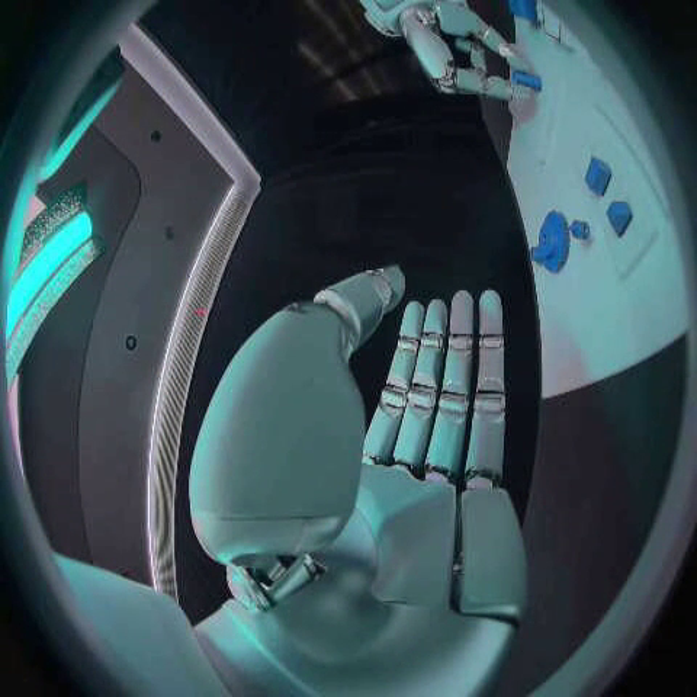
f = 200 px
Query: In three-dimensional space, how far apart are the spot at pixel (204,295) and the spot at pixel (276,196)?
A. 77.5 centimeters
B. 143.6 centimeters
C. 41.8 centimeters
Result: A.
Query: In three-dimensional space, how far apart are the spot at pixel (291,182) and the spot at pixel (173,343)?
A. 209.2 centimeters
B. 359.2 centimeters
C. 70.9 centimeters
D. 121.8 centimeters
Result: D.
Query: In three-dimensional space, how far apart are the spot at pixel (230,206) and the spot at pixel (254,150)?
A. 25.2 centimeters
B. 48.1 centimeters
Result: B.
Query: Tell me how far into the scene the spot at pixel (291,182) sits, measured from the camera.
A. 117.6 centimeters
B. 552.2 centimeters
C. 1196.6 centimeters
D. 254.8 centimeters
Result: A.
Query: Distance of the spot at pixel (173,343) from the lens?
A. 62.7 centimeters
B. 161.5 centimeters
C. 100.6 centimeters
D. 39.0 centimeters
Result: C.
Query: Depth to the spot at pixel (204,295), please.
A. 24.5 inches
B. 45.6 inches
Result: B.
